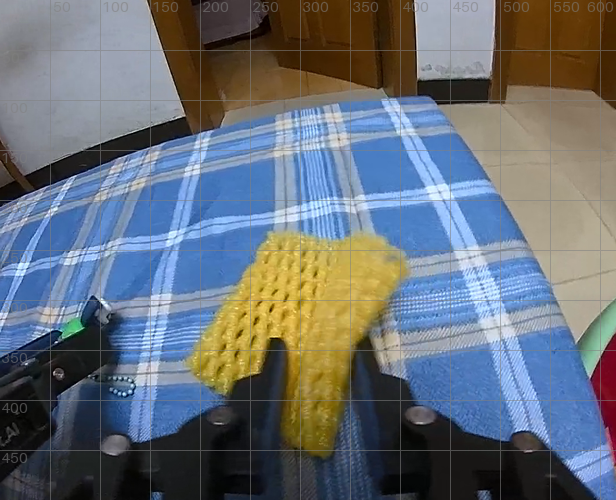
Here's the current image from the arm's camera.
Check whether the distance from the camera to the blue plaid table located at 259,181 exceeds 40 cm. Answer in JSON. {"estimate": false}
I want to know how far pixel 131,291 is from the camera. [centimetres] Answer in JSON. {"estimate_cm": 17.6}
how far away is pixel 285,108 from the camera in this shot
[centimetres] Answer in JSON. {"estimate_cm": 158.0}
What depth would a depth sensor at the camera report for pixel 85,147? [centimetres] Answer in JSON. {"estimate_cm": 143.4}
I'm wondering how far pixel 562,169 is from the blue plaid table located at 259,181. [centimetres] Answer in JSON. {"estimate_cm": 124.5}
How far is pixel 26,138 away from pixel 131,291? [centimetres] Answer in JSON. {"estimate_cm": 183.4}
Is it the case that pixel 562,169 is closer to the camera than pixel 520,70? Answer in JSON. {"estimate": true}
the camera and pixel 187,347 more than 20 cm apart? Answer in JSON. {"estimate": false}
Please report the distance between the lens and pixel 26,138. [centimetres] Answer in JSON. {"estimate_cm": 131.2}
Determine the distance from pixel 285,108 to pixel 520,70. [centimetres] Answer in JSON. {"estimate_cm": 121.3}
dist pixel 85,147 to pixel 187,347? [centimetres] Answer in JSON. {"estimate_cm": 173.0}
